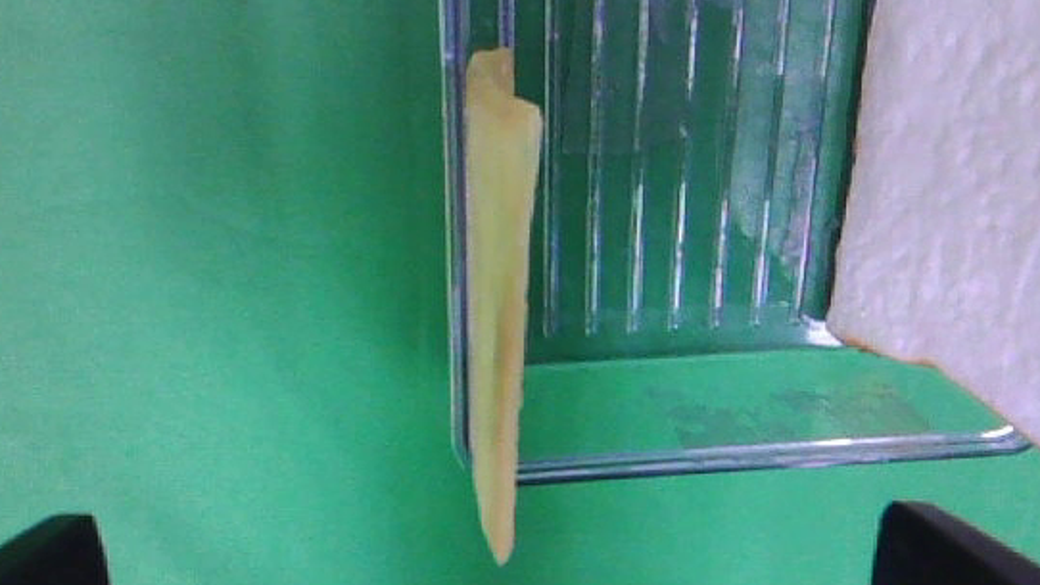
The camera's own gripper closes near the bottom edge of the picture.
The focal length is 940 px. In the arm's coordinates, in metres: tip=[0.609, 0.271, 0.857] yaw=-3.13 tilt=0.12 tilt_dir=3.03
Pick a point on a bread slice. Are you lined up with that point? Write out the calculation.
Bread slice: at (503, 123)
Going straight down, the gripper lands at: (423, 267)
Offset right in the image ≈ 0.008 m
Offset up in the image ≈ 0.049 m
Image right, in the arm's axes = (cos(yaw), sin(yaw)) = (cos(-3.13), sin(-3.13)) = (-1.000, -0.012)
Image up, in the arm's axes = (-sin(yaw), cos(yaw)) = (0.012, -1.000)
Move = offset right * image right + offset up * image up = 0.008 * (-1.000, -0.012) + 0.049 * (0.012, -1.000) = (-0.007, -0.049) m
New position = tip + move = (0.609, 0.271) + (-0.007, -0.049) = (0.602, 0.222) m
Length of the move = sqrt((-0.007)^2 + (-0.049)^2) = 0.049 m
Lined up (within 0.02 m)? 0.049 >= 0.02, so no
